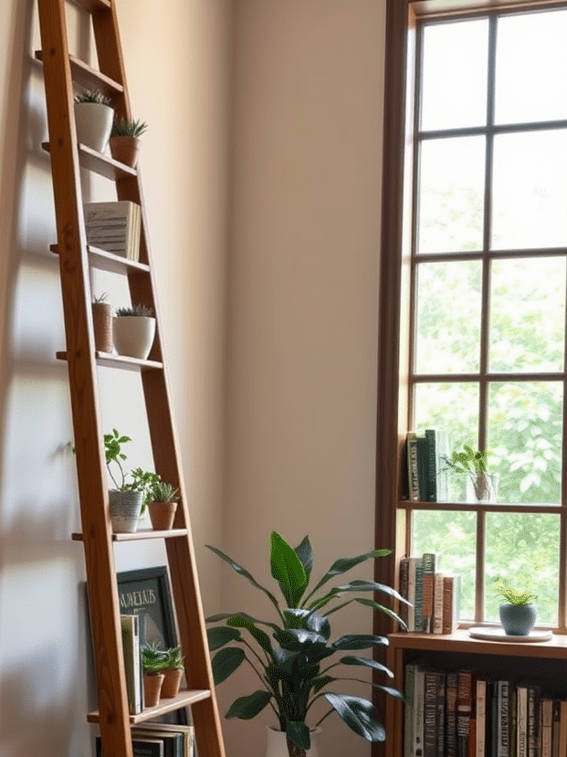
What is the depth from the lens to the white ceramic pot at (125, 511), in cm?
272.9
